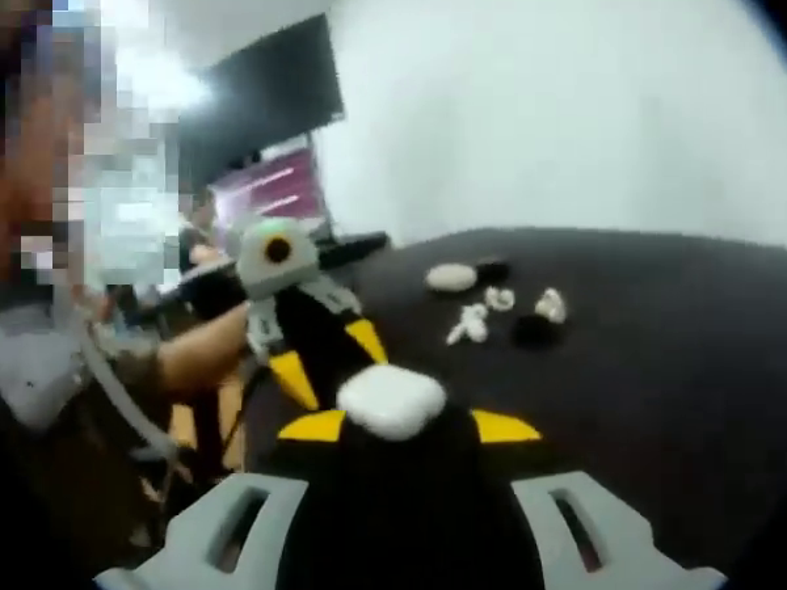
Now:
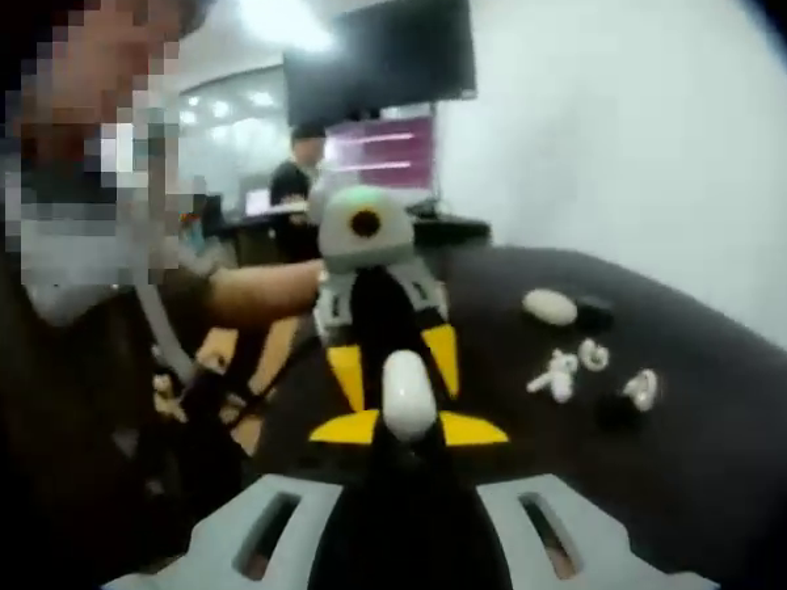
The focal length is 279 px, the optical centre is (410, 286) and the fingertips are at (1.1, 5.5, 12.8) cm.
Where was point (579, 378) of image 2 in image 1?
[490, 319]
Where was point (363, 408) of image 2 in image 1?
[319, 406]
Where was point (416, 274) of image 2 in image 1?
[327, 288]
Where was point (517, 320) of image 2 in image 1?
[424, 297]
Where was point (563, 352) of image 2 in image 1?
[470, 305]
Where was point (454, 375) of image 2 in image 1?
[381, 352]
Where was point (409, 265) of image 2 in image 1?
[319, 282]
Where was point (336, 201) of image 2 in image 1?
[248, 236]
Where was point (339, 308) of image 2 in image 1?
[268, 328]
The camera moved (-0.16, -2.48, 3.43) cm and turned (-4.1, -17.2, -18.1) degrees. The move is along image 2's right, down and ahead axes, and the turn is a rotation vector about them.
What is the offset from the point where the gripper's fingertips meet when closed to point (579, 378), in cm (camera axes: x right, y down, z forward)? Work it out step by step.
Same point in image 1: (490, 319)
Lens distortion: too large to triangulate
Depth ~ 17.7 cm
Right of the camera ~ 13.0 cm
Down from the camera ~ 7.1 cm
From the fingertips = (right, down, depth) - fingertips = (13.0, 7.1, 17.7) - (1.1, 5.5, 12.8) = (11.9, 1.6, 4.9) cm
Is that point where the fingertips would close? no
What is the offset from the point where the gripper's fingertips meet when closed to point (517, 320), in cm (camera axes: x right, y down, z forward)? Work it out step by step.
Same point in image 1: (424, 297)
Lens distortion: small
Without the rotation = (424, 297) rotated by (4.1, 17.2, 18.1) degrees = (509, 295)
Shift in y = 295 - 320 = -25 px
Pixels from centre = 295 - 286 = 9 px
Depth = (focal length * move down - pixels from centre * move ahead) / shift = (279 * (-2.48) - 9 * 3.43) / (-25) = (-691.92 - 30.87) / (-25) = -722.79 / (-25) = 28.9 cm
Right of the camera ~ 11.8 cm
Down from the camera ~ 3.8 cm
From the fingertips = (right, down, depth) - fingertips = (11.8, 3.8, 28.9) - (1.1, 5.5, 12.8) = (10.7, -1.7, 16.1) cm
Is that point where the fingertips would close? no
